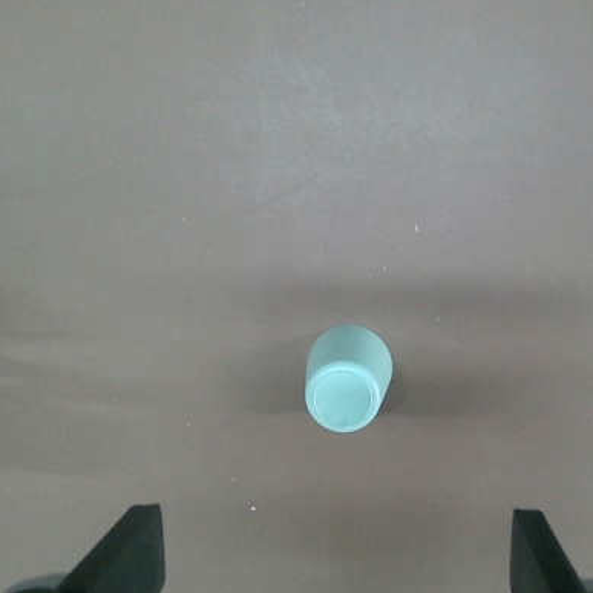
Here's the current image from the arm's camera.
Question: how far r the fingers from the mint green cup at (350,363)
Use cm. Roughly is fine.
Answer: 28 centimeters

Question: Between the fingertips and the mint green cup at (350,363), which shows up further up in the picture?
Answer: the mint green cup at (350,363)

